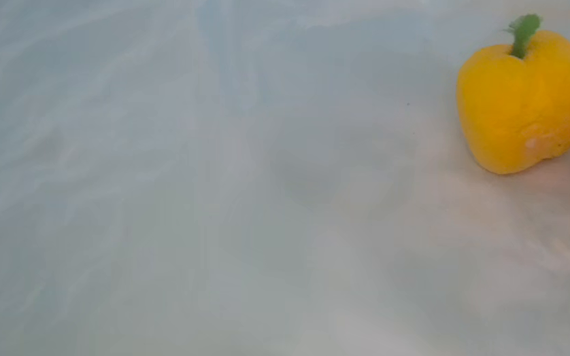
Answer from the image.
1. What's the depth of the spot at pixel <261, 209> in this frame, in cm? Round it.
About 28 cm
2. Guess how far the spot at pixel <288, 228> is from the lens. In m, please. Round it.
About 0.26 m
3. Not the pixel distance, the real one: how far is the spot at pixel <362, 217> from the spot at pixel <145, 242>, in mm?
About 130 mm
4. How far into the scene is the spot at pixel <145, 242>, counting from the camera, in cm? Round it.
About 28 cm
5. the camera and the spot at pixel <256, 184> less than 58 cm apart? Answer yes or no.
Yes
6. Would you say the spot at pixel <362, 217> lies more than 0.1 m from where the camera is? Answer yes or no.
Yes
